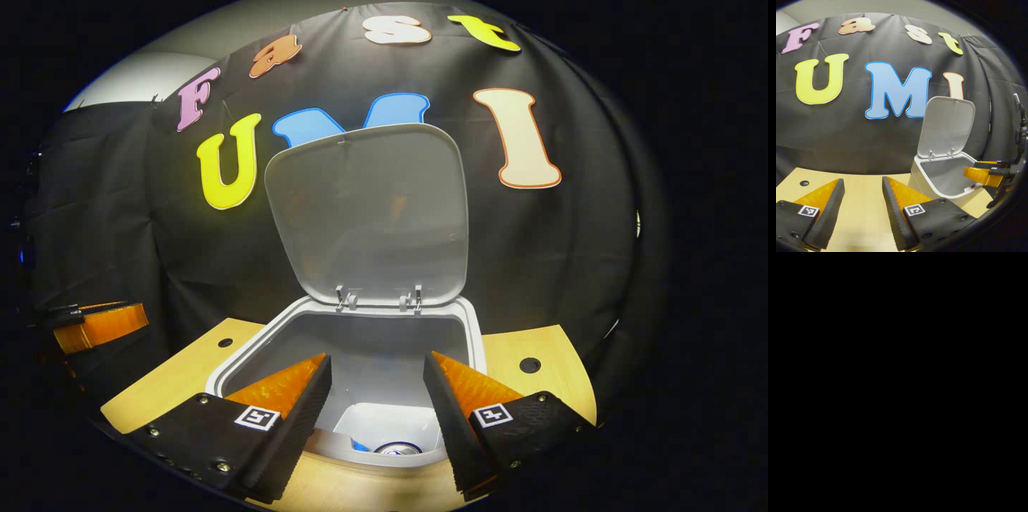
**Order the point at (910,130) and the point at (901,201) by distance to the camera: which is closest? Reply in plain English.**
When the point at (910,130) and the point at (901,201) are compared by distance to the camera, the closer is the point at (901,201).

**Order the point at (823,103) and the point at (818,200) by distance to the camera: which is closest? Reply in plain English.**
When the point at (823,103) and the point at (818,200) are compared by distance to the camera, the closer is the point at (818,200).

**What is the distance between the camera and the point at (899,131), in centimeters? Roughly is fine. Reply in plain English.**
In this image, the depth of the point at (899,131) is roughly 57 centimetres.

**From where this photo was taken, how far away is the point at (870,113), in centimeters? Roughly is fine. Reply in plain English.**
The camera is separated from the point at (870,113) by 52 centimetres.

